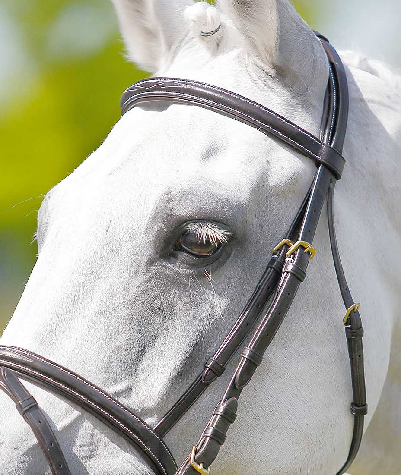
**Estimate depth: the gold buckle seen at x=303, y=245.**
about 73.4 centimeters

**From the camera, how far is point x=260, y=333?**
about 71.1 centimeters

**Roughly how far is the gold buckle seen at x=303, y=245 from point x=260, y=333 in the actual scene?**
about 9.5 centimeters

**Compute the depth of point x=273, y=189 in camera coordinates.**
about 74.9 centimeters

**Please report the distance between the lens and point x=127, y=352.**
about 69.7 centimeters

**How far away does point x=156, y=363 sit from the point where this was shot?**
about 69.9 centimeters

